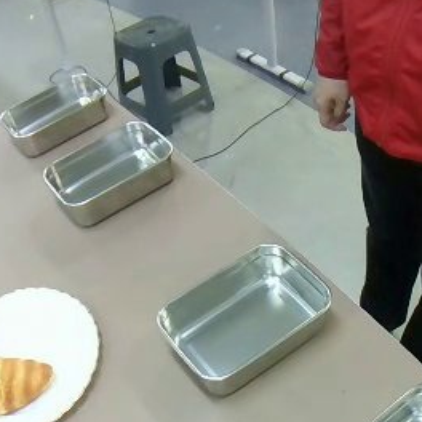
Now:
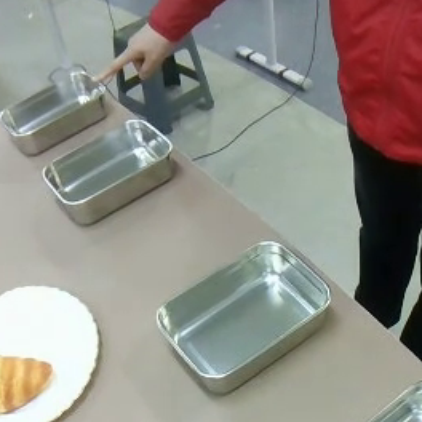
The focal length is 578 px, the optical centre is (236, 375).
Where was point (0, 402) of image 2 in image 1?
[1, 403]
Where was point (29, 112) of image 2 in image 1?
[30, 114]
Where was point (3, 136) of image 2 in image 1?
[4, 138]
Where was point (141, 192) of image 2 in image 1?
[142, 194]
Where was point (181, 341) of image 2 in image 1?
[182, 343]
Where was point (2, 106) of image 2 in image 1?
[3, 107]
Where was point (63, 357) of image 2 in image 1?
[63, 358]
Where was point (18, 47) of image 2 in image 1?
[19, 48]
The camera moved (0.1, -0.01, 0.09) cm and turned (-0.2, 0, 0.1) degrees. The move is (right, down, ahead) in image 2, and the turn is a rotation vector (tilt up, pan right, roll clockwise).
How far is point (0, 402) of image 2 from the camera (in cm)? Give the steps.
In image 1: (1, 403)
Lens distortion: too large to triangulate
Depth ≈ 64.7 cm
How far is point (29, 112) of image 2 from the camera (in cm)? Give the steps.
In image 1: (30, 114)
Lens distortion: too large to triangulate
Depth ≈ 96.4 cm
